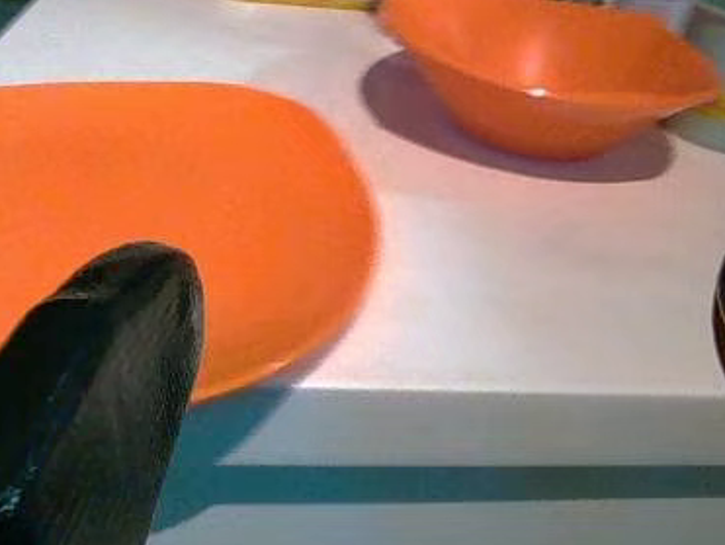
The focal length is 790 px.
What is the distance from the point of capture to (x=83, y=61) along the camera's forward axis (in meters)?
0.45

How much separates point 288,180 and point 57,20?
0.852 feet

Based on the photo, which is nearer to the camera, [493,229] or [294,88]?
[493,229]

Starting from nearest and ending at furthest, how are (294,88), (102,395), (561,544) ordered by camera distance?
(102,395) < (561,544) < (294,88)

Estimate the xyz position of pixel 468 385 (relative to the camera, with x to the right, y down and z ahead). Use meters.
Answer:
(0.034, 0.036, 0.257)

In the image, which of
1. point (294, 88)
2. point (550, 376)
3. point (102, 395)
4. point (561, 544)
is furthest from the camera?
point (294, 88)

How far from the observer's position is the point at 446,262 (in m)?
0.32

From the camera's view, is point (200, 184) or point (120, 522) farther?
point (200, 184)

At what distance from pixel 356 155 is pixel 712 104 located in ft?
0.73

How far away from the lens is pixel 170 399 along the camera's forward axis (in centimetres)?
9.3

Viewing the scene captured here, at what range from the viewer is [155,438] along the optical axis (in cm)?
8.8

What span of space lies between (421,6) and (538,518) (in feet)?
0.98

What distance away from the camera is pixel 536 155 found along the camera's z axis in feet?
1.34

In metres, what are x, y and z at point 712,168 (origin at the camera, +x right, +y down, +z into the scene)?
(0.200, -0.059, 0.437)

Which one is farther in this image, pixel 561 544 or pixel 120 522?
pixel 561 544

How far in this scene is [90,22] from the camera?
0.50 m

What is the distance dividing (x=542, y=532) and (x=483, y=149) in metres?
0.20

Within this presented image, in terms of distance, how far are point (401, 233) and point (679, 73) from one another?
0.692 feet

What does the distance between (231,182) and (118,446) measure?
26.7 cm

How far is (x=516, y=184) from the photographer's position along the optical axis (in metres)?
0.39

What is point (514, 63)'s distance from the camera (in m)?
0.48

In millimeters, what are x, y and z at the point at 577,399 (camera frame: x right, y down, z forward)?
(71, 42, 262)

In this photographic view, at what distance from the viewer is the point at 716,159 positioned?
45.1 cm
